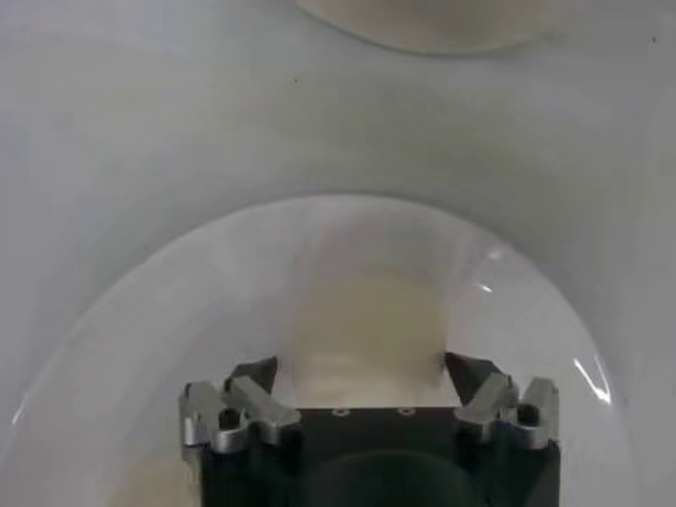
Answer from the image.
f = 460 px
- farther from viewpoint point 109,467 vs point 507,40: point 507,40
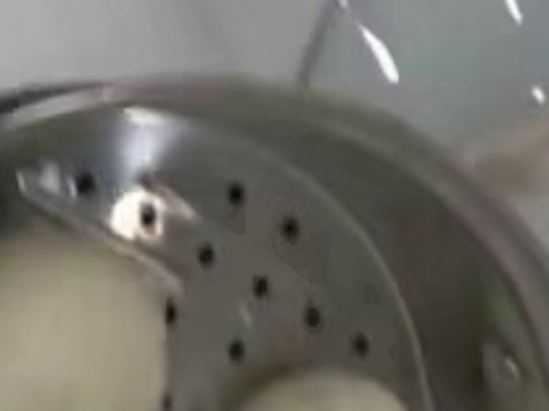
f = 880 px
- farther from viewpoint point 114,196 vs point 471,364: point 471,364
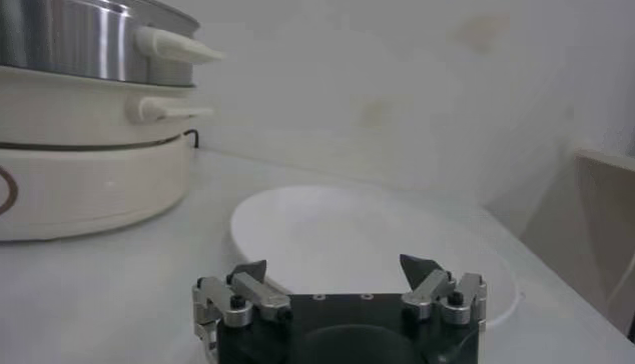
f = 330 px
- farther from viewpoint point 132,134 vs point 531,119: point 531,119
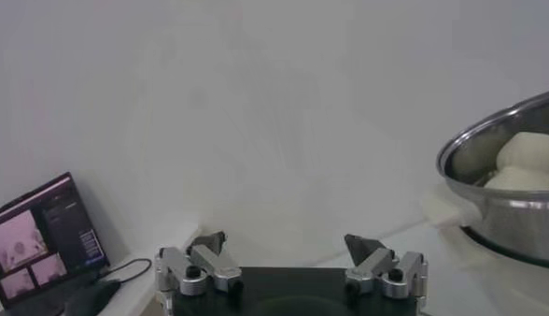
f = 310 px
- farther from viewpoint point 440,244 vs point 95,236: point 95,236
